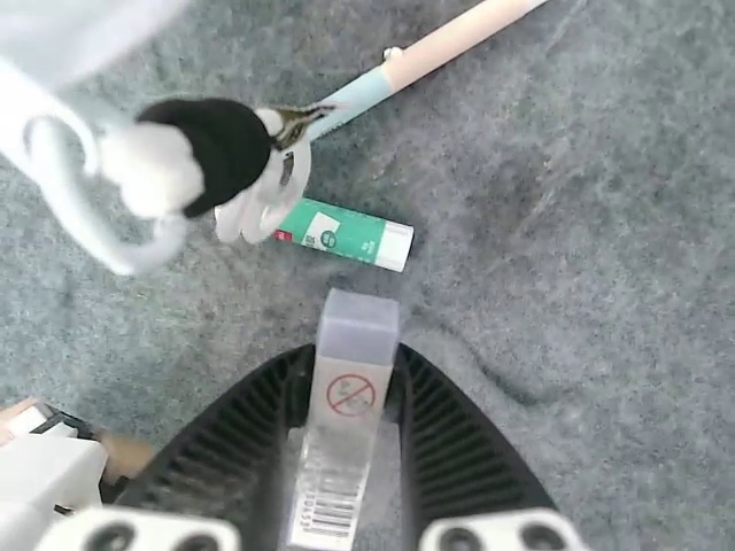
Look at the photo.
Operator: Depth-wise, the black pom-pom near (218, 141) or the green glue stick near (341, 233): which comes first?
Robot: the black pom-pom
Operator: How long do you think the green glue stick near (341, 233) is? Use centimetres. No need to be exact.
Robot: 5 cm
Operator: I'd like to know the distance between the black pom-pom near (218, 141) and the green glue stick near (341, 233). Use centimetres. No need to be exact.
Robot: 10 cm
